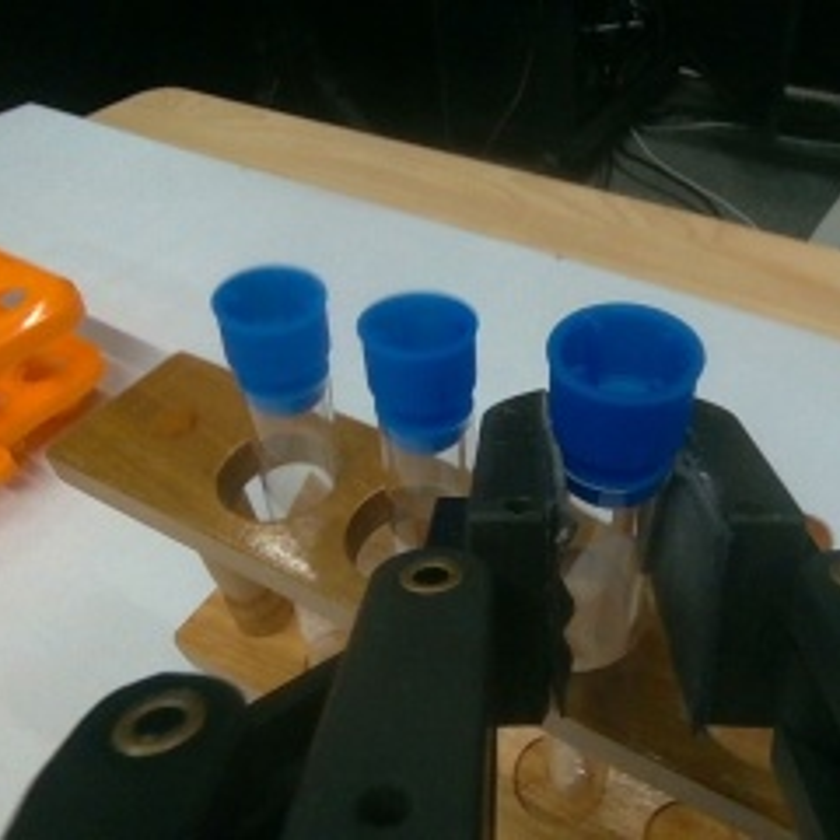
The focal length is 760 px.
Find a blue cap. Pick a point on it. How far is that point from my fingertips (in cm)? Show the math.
Where the fingertips would meet: pixel (587, 463), depth ≈ 11.2 cm
Blue cap: pixel (624, 348), depth ≈ 7.4 cm
Forward = object depth − fingertip depth = 7.4 − 11.2 = -3.8 cm
Right of the fingertips ≈ 0.1 cm
Down from the fingertips ≈ -1.3 cm
Total distance = √(forward² + right² + down²) = √((-3.8)² + 0.1² + (-1.3)²) = 4.0 cm
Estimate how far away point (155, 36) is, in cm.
130.5
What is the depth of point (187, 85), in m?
1.381
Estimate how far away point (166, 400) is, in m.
0.154
